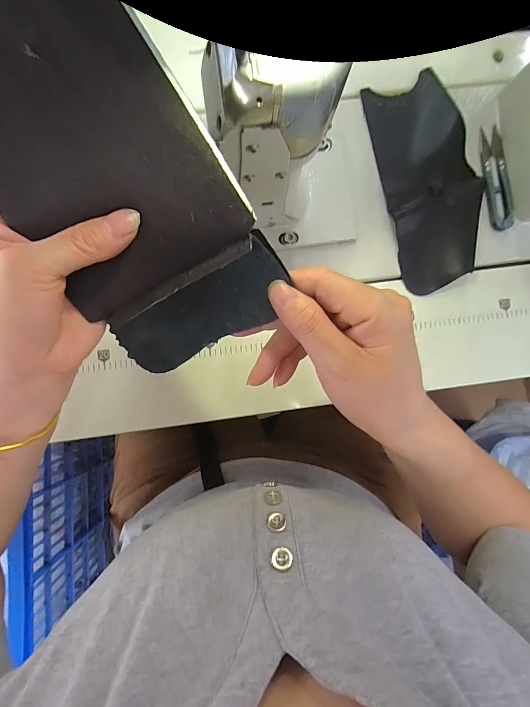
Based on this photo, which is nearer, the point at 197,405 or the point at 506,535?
the point at 506,535

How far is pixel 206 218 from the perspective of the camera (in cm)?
17.2

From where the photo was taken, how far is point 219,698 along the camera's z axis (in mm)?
142

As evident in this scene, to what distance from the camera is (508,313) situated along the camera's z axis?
1.114 feet

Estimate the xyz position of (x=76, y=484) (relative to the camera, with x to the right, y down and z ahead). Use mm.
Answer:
(-354, 245, 636)

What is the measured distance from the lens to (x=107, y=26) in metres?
0.142

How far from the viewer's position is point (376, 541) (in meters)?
0.197

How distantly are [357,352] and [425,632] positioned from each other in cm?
13.8

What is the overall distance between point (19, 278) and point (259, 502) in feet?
0.613

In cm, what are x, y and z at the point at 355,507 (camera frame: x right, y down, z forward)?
(6.0, 10.2, 22.5)

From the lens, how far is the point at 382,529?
20.8cm

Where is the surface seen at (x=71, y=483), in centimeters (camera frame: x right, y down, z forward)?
(-34.1, 22.9, 59.9)

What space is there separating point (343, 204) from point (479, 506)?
0.278 metres

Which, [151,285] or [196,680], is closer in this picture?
[196,680]

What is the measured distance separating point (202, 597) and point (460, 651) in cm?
12.4

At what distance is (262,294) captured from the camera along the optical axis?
0.195 m

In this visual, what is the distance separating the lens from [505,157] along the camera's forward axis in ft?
1.097

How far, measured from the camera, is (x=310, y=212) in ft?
1.055

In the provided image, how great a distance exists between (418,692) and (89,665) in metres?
0.143

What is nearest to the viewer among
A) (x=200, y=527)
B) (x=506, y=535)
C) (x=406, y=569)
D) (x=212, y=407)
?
(x=406, y=569)

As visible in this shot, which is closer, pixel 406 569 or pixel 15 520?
pixel 406 569

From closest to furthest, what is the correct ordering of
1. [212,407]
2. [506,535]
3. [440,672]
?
[440,672] → [506,535] → [212,407]

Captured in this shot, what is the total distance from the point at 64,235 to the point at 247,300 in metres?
0.098
